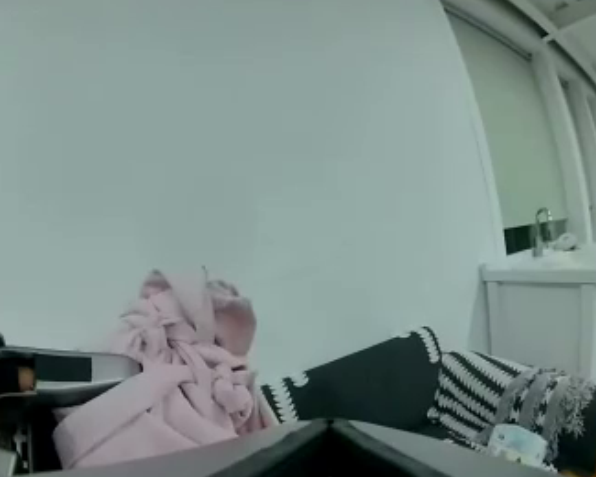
Operator: What's the z-distance of pixel (164,369) from the camera?
Robot: roughly 19.5cm
Operator: Compute the depth difference, pixel (384,243) minus pixel (288,411).
Robot: roughly 25.0cm
Operator: Need the closer of pixel (536,105) and pixel (593,334) to the camera.
Robot: pixel (593,334)
